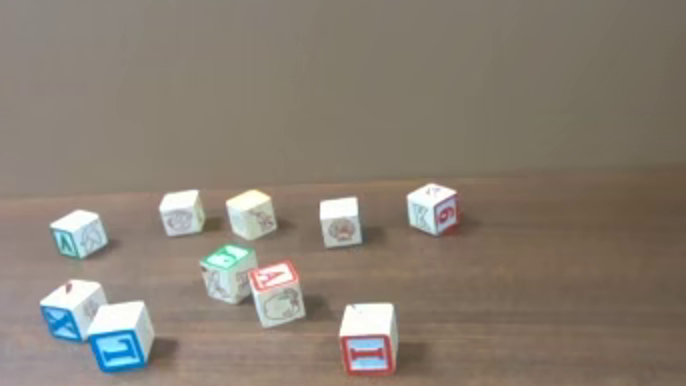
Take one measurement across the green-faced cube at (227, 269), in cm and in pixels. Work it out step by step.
Actual size ~ 4.0 cm
Edge pixels: (221, 299), (233, 244)
Size in the image = sqrt((233 - 221)**2 + (299 - 244)**2) = 56 px
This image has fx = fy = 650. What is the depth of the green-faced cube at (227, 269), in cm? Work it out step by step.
Distance = focal length * actual size / size in the image = 650 * 4.0 / 56 = 46.4 cm
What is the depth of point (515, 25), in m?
0.563
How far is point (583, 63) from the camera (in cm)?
57.1
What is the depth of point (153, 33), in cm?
60.3
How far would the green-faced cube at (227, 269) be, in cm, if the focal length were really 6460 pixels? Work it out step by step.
Distance = focal length * actual size / size in the image = 6460 * 4.0 / 56 = 461.4 cm
